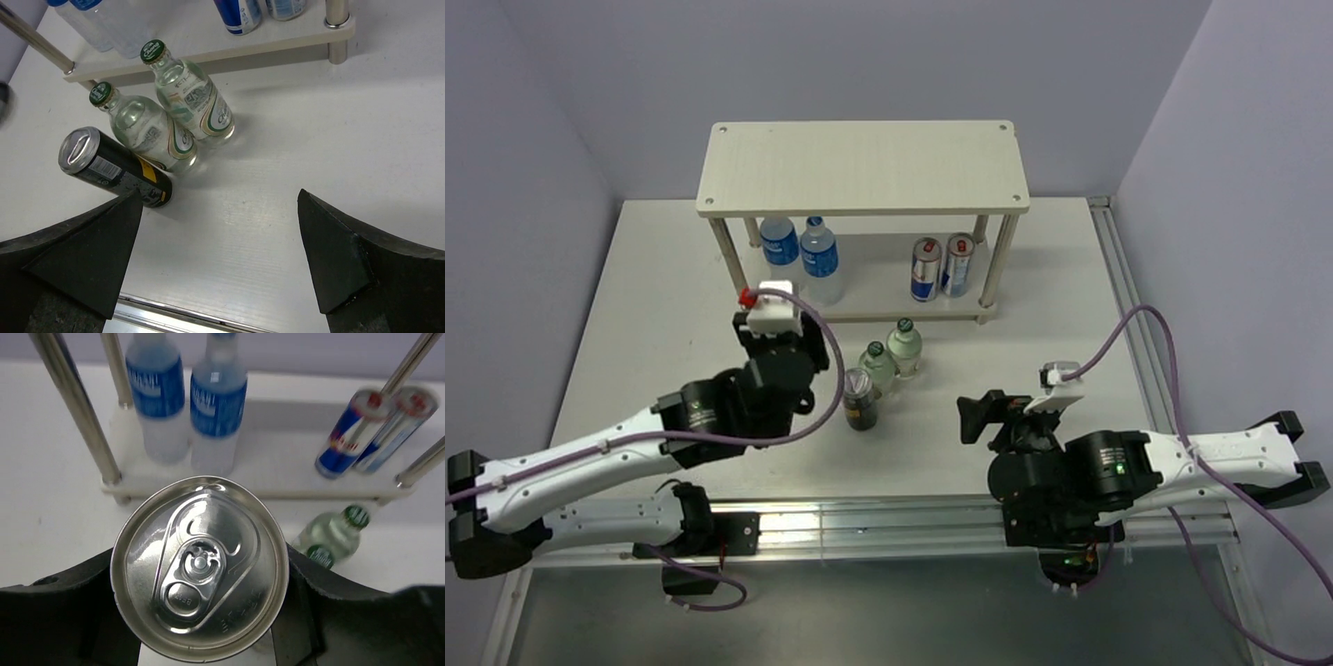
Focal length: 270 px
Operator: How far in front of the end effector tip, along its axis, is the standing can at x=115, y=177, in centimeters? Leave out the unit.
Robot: 9.9
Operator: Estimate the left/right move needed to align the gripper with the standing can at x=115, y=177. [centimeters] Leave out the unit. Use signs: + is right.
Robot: -12.0
